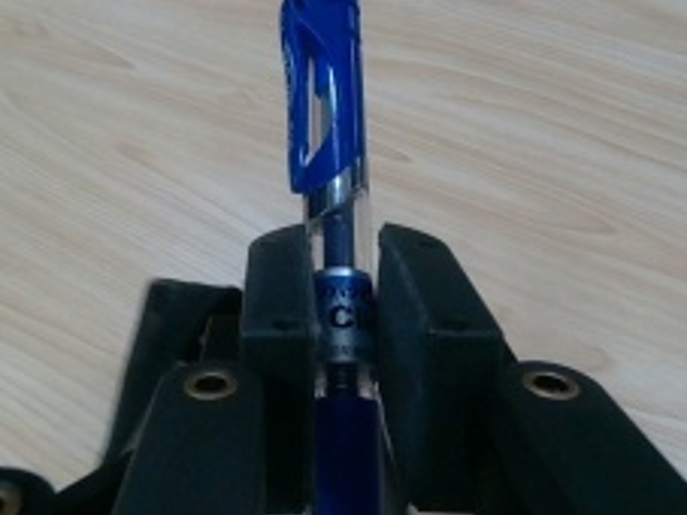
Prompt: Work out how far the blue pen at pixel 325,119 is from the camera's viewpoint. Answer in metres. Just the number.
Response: 0.108

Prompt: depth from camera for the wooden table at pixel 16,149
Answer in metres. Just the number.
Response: 0.347

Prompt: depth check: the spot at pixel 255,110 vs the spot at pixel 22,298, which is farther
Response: spot at pixel 255,110

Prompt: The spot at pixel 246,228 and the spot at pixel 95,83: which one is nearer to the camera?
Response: spot at pixel 246,228

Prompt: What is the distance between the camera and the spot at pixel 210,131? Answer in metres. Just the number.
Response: 0.349

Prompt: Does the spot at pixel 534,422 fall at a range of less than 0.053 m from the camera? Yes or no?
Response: No

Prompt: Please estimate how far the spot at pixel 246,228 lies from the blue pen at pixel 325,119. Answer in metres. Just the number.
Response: 0.210

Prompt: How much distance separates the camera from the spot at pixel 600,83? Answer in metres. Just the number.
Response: 0.358

